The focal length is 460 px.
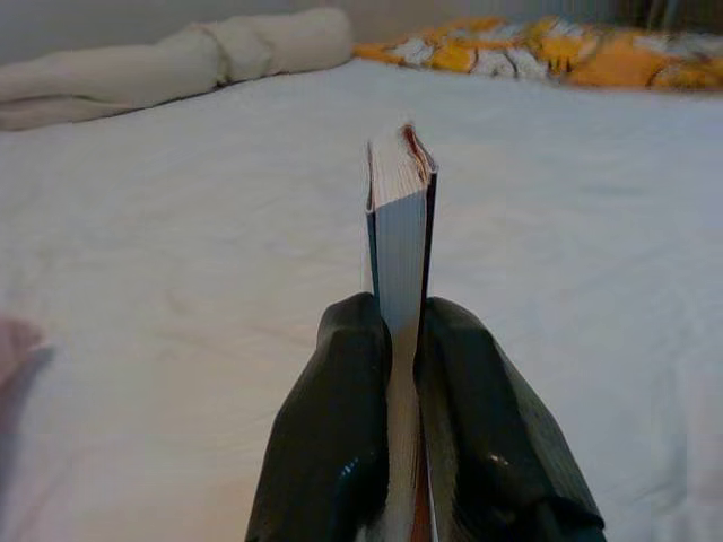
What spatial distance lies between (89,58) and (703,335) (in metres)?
1.107

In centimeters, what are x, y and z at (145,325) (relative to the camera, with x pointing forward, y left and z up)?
(39.4, 18.8, -4.9)

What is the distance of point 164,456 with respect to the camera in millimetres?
284

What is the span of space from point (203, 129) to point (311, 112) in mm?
199

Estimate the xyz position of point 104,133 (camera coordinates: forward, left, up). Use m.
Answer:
(0.851, 0.483, 0.252)

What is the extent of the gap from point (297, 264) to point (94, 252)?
23.7cm

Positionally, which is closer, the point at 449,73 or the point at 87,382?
the point at 87,382

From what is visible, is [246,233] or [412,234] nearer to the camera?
[412,234]

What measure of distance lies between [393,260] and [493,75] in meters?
1.045

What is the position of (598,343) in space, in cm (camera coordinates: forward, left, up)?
(34.4, -17.7, -5.7)

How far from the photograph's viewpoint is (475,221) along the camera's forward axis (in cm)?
49.8

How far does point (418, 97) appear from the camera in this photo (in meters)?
0.906

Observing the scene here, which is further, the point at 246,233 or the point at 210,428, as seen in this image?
the point at 246,233

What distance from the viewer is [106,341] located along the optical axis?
37.9cm

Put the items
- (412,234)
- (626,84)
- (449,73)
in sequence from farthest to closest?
(449,73), (626,84), (412,234)

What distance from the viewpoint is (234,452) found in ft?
0.930

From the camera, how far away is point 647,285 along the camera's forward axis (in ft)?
1.295

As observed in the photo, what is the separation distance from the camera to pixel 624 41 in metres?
0.882

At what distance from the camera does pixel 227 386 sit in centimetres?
33.0

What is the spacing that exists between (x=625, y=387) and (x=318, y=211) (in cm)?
36.2

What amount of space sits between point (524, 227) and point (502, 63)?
66.3 cm

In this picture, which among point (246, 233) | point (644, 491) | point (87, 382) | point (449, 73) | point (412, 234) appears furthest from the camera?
point (449, 73)

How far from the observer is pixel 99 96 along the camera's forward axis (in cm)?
92.3
